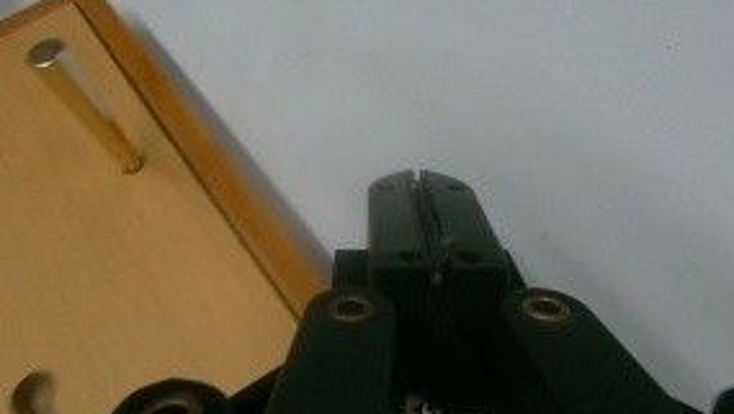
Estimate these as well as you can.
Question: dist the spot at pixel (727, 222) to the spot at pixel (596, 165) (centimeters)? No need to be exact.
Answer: 3 centimeters

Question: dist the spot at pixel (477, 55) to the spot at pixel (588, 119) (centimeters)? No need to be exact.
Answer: 4 centimeters

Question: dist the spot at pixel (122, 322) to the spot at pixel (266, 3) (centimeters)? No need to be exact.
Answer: 13 centimeters

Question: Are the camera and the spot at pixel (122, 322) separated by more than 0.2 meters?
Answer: no

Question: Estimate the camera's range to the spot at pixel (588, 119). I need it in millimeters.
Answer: 162 millimeters

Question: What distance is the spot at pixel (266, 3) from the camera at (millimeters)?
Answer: 201 millimeters

